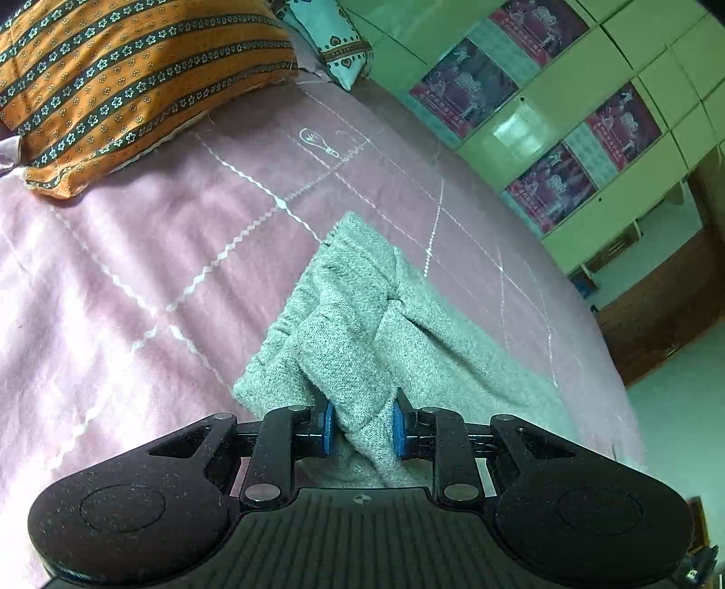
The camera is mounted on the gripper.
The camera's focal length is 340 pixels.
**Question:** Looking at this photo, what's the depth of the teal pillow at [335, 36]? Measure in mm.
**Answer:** Approx. 543 millimeters

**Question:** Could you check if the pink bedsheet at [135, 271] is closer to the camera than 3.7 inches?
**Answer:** No

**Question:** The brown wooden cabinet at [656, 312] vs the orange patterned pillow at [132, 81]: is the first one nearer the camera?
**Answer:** No

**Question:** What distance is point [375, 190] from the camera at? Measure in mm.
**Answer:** Approx. 387 millimeters

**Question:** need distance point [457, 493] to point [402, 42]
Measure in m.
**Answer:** Approx. 1.887 meters

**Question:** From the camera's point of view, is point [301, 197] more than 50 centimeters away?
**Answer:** No

